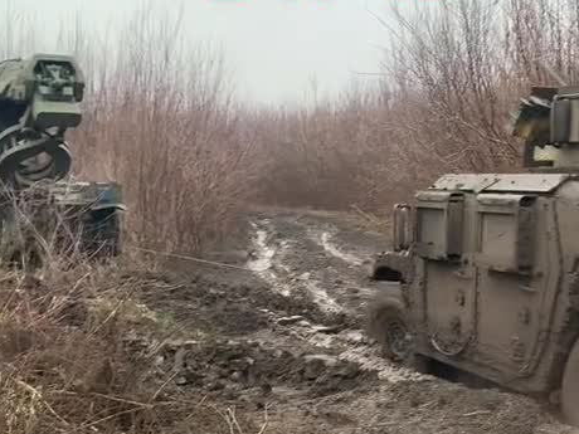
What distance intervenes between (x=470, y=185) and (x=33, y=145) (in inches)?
264

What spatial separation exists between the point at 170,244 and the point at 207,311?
624 cm

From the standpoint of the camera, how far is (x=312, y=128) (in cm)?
3582

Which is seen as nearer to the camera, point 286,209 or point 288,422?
point 288,422

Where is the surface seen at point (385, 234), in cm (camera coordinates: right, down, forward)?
(207, 38, 2442)

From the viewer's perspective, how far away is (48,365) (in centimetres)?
621

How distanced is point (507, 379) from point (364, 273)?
10.5 m

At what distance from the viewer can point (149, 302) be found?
12.9 m

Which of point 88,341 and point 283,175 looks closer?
point 88,341

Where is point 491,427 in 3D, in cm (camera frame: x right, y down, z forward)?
(109, 114, 610)

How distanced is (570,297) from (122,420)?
2.69m

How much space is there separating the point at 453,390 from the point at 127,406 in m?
2.02

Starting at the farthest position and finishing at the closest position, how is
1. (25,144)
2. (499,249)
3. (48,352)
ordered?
(25,144) > (499,249) > (48,352)

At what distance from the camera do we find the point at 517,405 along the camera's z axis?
6.44m

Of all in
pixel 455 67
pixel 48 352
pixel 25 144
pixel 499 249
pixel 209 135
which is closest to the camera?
pixel 48 352

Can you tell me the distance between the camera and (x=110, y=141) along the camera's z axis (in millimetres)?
18590

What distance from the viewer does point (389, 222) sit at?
24.9 metres

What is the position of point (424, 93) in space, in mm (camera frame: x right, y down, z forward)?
(2224, -2024, 18681)

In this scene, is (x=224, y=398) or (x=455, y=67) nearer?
(x=224, y=398)

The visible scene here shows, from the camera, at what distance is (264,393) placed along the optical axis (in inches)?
313

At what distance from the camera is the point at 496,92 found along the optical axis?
1525cm

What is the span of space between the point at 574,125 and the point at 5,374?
3951mm

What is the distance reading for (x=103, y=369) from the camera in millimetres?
6535
